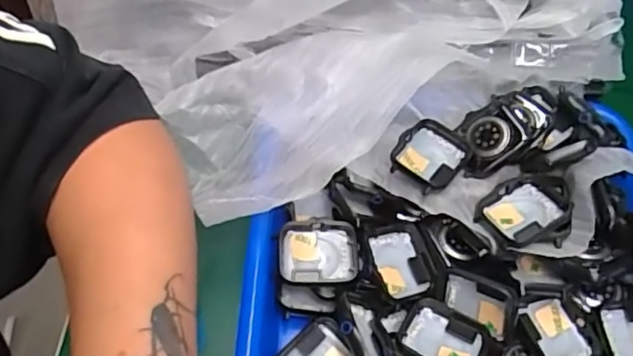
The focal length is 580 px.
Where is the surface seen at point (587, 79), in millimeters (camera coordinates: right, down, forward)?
(186, -68, 395)

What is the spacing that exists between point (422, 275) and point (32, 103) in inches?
8.59

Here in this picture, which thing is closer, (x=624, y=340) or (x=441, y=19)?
(x=624, y=340)

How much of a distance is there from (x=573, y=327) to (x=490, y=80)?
17.0cm

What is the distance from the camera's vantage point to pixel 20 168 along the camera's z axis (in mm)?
265

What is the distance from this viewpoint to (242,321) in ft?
0.944

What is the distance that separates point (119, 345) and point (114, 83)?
153 mm

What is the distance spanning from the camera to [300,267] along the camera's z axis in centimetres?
31.3

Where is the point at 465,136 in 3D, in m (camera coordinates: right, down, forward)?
(0.090, -0.025, 0.347)

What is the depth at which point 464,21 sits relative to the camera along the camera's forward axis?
0.378 metres

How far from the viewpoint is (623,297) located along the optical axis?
12.36 inches

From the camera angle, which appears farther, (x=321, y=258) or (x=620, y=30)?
(x=620, y=30)

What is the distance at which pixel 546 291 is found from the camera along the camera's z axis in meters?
0.307

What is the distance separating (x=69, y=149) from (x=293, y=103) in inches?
5.60

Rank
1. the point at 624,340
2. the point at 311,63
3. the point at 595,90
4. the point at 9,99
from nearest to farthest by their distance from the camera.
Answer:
1. the point at 9,99
2. the point at 624,340
3. the point at 311,63
4. the point at 595,90

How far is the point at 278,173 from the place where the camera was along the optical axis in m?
0.331

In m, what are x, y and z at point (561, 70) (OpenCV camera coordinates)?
(0.165, -0.072, 0.387)

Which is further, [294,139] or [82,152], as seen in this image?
[294,139]

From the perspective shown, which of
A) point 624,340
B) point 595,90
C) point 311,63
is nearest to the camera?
point 624,340

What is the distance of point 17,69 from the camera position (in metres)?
0.257

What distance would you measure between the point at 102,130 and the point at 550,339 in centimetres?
25.5

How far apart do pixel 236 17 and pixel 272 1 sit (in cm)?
2.4

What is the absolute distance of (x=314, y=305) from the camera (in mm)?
316
